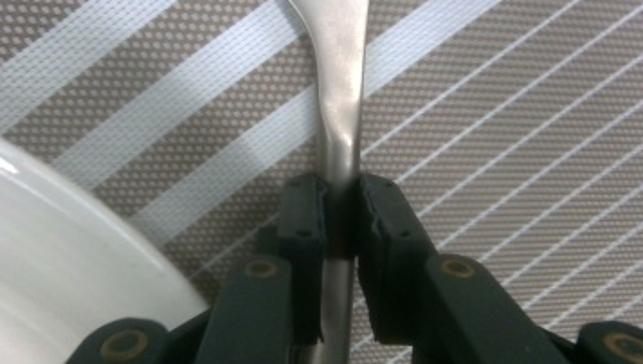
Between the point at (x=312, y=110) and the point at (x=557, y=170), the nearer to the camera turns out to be the point at (x=312, y=110).
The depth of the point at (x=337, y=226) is 0.091 meters.
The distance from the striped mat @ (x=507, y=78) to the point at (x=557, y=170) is 0.035 meters.
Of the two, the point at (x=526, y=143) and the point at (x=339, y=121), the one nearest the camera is the point at (x=339, y=121).
